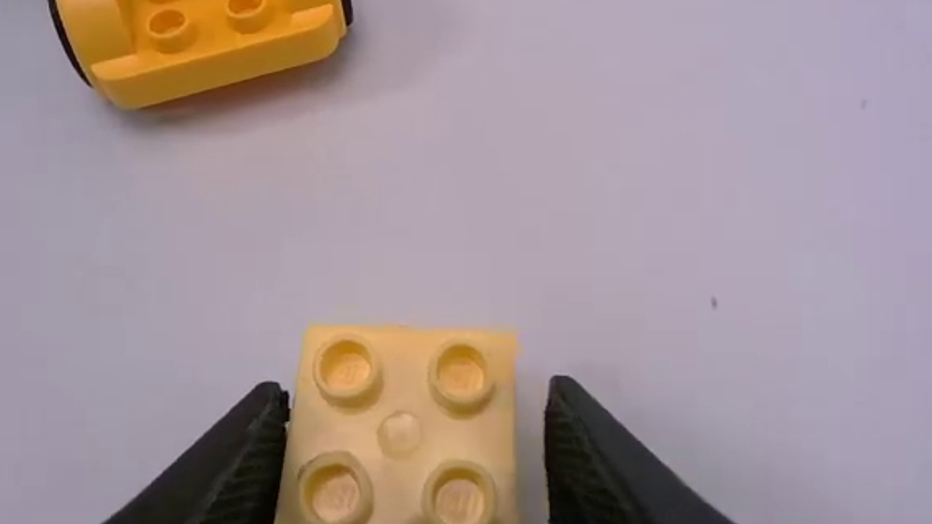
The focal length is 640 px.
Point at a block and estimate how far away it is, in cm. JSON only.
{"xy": [399, 474], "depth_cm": 8.4}
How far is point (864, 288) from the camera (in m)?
0.118
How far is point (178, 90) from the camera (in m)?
0.135
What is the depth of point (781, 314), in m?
0.116
